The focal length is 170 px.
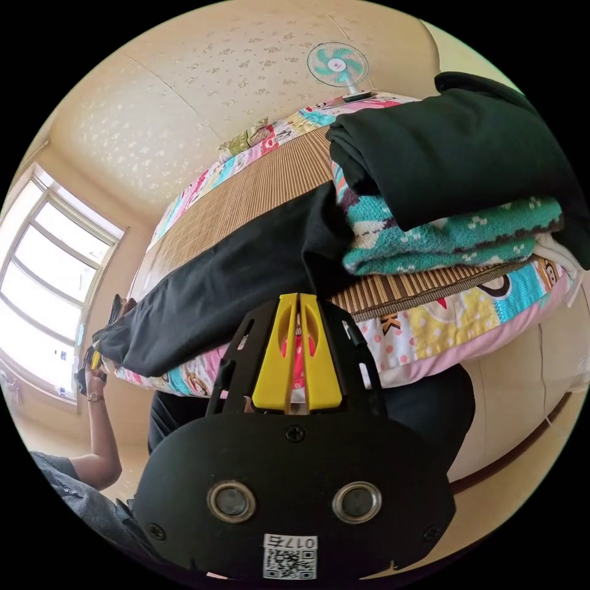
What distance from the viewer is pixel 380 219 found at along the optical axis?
0.432 feet

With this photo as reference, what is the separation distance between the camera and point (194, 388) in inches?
11.26

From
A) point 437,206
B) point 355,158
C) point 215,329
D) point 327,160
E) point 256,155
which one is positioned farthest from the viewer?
point 256,155

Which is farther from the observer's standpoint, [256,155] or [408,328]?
[256,155]

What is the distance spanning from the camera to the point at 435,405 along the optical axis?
5.22 inches

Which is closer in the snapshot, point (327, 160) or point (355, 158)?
point (355, 158)

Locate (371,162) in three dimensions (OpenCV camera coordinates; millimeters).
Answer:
(56, -103, 95)

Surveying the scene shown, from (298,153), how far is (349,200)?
1.496ft

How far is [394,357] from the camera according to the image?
0.501 ft

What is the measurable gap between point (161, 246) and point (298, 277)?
0.961 metres

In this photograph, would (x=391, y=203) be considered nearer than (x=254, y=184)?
Yes

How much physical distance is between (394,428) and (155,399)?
0.670 m

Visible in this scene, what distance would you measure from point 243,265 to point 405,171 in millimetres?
249

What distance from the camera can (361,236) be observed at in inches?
5.72

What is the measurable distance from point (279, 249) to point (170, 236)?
83.6 cm

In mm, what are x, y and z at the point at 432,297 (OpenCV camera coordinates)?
(147, -6, 149)

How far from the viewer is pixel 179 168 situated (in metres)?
1.005

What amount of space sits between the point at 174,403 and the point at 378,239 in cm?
63.5

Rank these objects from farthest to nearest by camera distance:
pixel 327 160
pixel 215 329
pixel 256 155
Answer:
pixel 256 155 → pixel 327 160 → pixel 215 329

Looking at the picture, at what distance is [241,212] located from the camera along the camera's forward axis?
411 millimetres

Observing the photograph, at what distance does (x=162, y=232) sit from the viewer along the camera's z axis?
900mm

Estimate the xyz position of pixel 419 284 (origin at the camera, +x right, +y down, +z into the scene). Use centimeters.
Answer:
(13.8, -2.0, 16.1)

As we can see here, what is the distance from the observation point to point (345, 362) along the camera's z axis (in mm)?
73
